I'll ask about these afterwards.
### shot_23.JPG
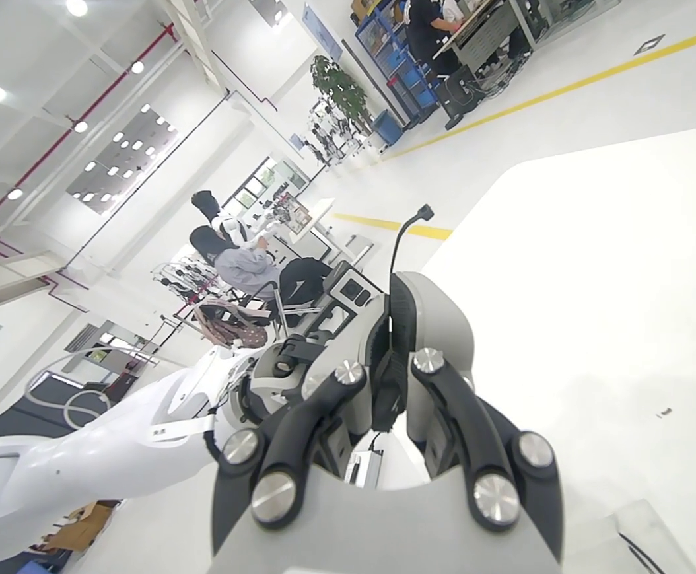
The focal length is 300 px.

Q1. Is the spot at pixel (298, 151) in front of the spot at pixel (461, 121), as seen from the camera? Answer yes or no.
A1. no

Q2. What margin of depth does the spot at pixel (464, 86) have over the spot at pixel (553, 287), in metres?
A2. Roughly 2.95 m.

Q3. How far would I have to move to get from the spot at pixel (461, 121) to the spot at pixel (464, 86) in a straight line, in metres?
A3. Straight line: 0.37 m.

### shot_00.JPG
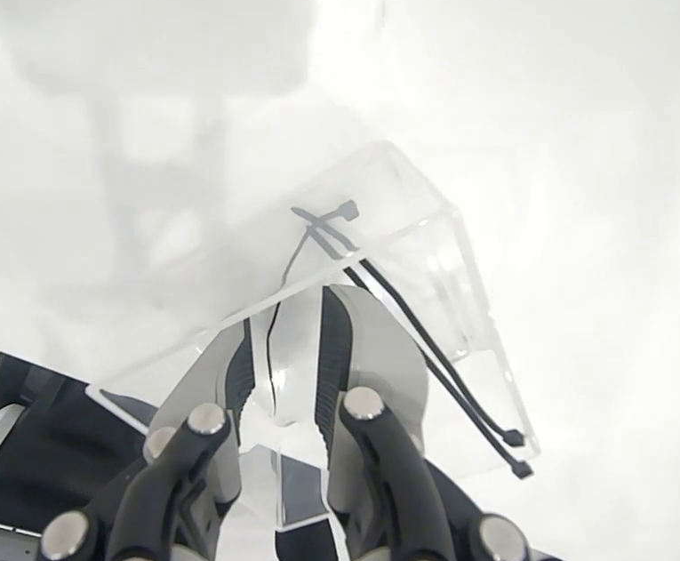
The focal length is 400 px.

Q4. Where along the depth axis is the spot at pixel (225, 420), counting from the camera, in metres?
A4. About 0.08 m from the camera.

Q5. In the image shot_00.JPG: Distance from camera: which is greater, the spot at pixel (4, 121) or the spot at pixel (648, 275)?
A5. The spot at pixel (648, 275), I'd say.

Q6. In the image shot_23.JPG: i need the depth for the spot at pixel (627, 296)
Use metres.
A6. That's 0.28 m.

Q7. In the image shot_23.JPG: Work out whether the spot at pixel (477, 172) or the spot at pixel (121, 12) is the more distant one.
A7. The more distant is the spot at pixel (121, 12).

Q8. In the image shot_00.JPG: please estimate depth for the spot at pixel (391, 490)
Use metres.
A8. Roughly 0.07 m.

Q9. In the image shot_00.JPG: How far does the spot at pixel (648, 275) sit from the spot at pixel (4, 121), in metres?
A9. ~0.20 m

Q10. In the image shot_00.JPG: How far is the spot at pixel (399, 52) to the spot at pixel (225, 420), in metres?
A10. About 0.09 m apart.

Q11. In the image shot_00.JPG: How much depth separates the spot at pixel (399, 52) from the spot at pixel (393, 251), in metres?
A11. That's about 0.03 m.

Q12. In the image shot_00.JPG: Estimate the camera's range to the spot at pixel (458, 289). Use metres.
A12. Roughly 0.14 m.

